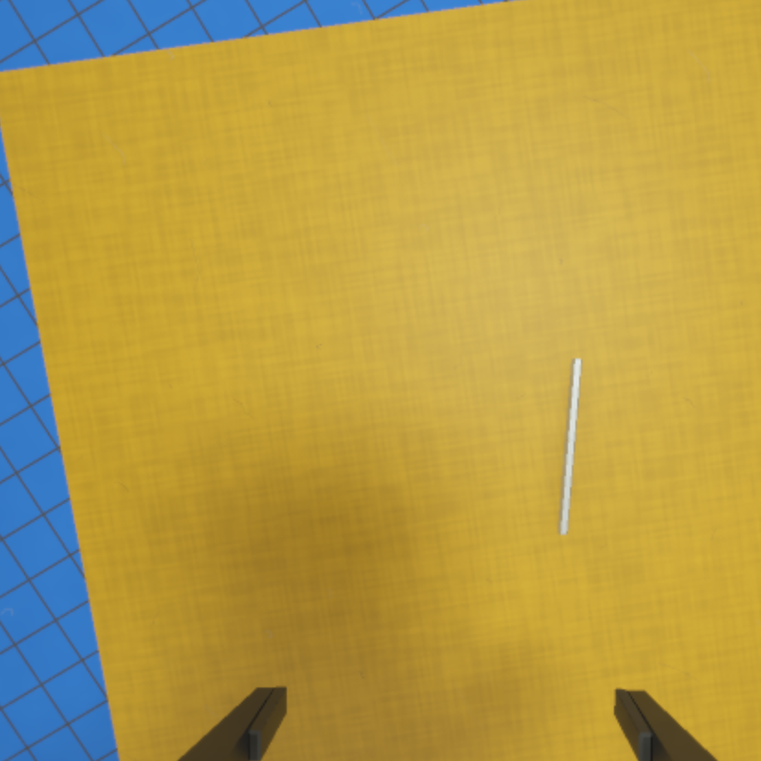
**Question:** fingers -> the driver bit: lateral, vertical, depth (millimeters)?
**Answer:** right: 39 millimetres, up: 45 millimetres, forward: 78 millimetres

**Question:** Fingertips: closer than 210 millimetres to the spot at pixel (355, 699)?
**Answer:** yep

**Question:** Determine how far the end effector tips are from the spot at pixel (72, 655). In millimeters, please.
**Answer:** 152 millimetres

